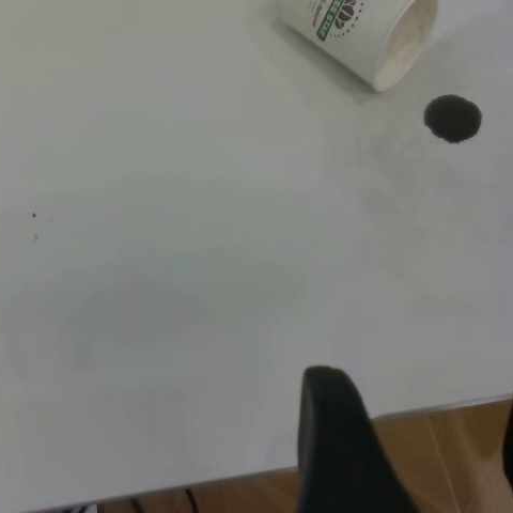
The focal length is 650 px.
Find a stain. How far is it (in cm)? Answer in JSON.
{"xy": [453, 118], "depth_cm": 58.8}
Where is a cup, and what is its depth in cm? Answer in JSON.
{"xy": [357, 34], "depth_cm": 55.2}
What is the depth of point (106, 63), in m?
0.627
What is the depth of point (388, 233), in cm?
54.2
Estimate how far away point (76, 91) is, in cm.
61.5
